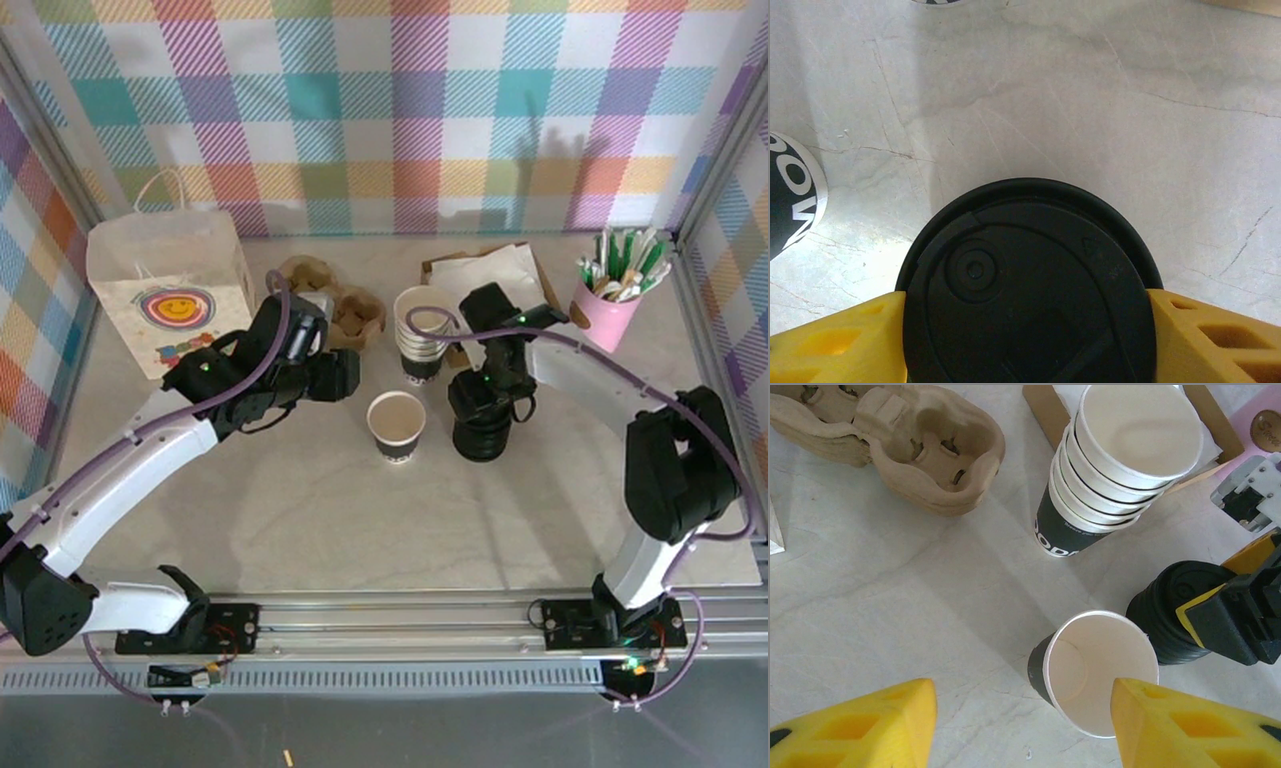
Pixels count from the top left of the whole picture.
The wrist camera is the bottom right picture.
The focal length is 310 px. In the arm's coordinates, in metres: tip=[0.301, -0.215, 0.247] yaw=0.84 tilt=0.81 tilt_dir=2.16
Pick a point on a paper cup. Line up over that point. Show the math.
Paper cup: pixel (1102, 671)
Spot straight below the gripper: (964, 687)
Gap right in the image: about 0.125 m
Gap up in the image: about 0.013 m
Image right, in the arm's axes = (cos(yaw), sin(yaw)) = (cos(0.84), sin(0.84)) = (0.667, 0.745)
Image up, in the arm's axes = (-sin(yaw), cos(yaw)) = (-0.745, 0.667)
Move = gap right * image right + gap up * image up = 0.125 * (0.667, 0.745) + 0.013 * (-0.745, 0.667) = (0.074, 0.102) m
Target = tip + move = (0.301, -0.215) + (0.074, 0.102) = (0.375, -0.113) m
Length of the move = sqrt(0.074^2 + 0.102^2) = 0.126 m
Lined up before moving (within 0.02 m)? 0.126 >= 0.02, so no
